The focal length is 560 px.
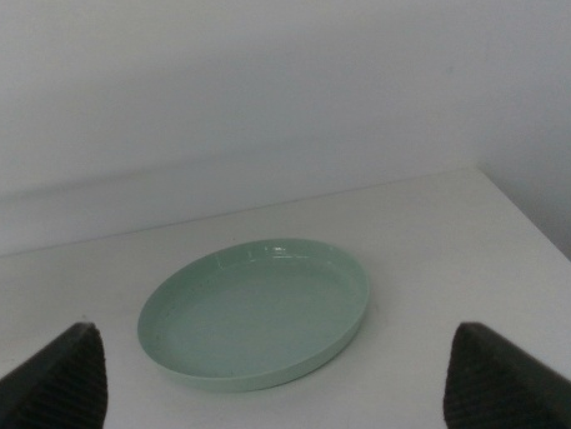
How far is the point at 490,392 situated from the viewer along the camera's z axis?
103 mm

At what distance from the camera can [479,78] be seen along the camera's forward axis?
1.972 feet

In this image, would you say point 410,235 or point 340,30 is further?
point 340,30

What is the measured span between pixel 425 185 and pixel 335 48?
0.178 m

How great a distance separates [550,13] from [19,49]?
0.527 meters

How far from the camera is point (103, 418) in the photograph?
0.376 ft

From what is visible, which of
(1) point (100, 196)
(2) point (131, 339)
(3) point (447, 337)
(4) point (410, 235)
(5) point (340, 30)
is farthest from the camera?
(1) point (100, 196)

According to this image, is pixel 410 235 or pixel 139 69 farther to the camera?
pixel 139 69

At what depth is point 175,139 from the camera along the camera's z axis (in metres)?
0.606

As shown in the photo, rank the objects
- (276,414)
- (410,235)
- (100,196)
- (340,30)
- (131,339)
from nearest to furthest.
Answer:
(276,414), (131,339), (410,235), (340,30), (100,196)

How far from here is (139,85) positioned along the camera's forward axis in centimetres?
57.9

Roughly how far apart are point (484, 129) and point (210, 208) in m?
0.309

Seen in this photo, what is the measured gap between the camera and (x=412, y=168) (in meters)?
0.639

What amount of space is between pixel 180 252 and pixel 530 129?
39.4 cm

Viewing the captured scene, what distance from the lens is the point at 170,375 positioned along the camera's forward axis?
0.385 m

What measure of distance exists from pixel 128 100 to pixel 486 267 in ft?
1.253

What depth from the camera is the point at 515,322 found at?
400 mm

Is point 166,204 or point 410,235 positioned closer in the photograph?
point 410,235

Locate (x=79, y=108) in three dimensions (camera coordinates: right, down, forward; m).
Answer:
(-0.218, -0.113, 0.584)

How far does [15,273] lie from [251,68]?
1.122 feet

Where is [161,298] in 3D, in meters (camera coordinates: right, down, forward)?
(-0.106, 0.072, 0.476)

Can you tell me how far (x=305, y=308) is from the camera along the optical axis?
0.446 m

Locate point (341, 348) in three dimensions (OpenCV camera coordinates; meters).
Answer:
(0.038, 0.092, 0.392)
